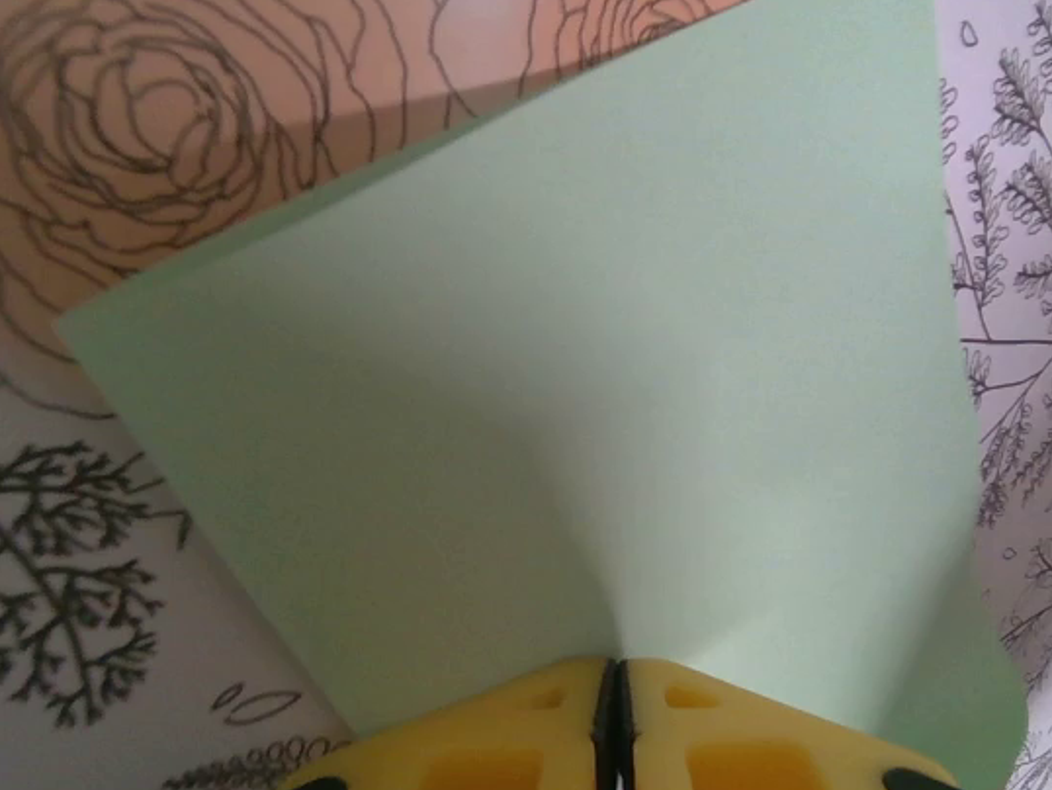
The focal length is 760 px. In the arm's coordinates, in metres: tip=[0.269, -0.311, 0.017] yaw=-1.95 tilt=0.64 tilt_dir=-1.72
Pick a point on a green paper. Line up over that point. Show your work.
Green paper: pixel (597, 378)
Going straight down, the gripper lands at: (610, 691)
Offset right in the image: about -0.002 m
Offset up in the image: about 0.040 m
Image right, in the arm's axes = (cos(yaw), sin(yaw)) = (cos(-1.95), sin(-1.95)) = (-0.370, -0.929)
Image up, in the arm's axes = (-sin(yaw), cos(yaw)) = (0.929, -0.370)
Move = offset right * image right + offset up * image up = -0.002 * (-0.370, -0.929) + 0.040 * (0.929, -0.370) = (0.038, -0.013) m
Goal = tip + move = (0.269, -0.311) + (0.038, -0.013) = (0.307, -0.324) m
Length of the move = sqrt(0.038^2 + (-0.013)^2) = 0.040 m
Lined up before moving (within 0.02 m)? 0.040 >= 0.02, so no
